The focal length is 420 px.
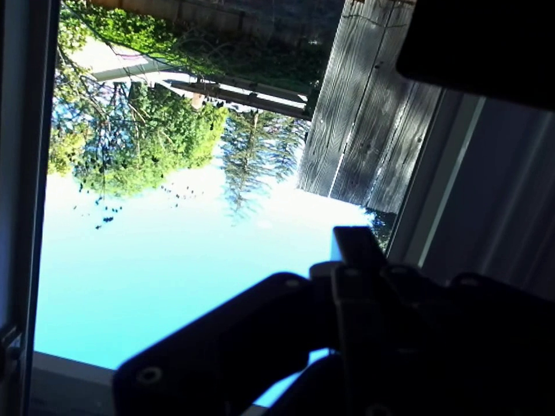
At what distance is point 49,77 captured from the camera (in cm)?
41.7

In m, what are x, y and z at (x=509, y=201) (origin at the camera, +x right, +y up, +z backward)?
(0.176, 0.005, -0.325)

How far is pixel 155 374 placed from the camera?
90mm

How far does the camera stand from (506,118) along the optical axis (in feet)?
1.032

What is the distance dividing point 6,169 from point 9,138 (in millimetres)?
29

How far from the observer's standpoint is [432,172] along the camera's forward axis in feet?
1.211

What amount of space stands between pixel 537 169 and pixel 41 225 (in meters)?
0.481

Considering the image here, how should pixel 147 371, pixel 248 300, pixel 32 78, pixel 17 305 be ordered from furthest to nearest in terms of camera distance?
1. pixel 17 305
2. pixel 32 78
3. pixel 248 300
4. pixel 147 371

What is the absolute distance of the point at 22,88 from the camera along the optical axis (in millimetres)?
399

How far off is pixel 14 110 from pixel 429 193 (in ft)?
1.270

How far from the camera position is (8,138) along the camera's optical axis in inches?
15.56

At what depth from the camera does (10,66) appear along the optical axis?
0.374 meters

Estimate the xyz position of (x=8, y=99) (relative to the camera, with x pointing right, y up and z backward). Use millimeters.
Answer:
(-245, 99, -384)

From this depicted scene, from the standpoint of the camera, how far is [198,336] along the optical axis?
0.329ft

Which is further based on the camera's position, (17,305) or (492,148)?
(17,305)

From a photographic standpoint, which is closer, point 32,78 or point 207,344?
point 207,344

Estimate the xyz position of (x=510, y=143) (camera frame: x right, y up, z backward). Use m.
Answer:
(0.173, 0.048, -0.317)

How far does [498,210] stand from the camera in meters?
0.329

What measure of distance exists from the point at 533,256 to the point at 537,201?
42mm

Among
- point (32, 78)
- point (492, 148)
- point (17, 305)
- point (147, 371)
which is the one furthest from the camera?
point (17, 305)

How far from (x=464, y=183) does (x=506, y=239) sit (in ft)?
0.178

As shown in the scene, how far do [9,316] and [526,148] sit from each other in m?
0.533
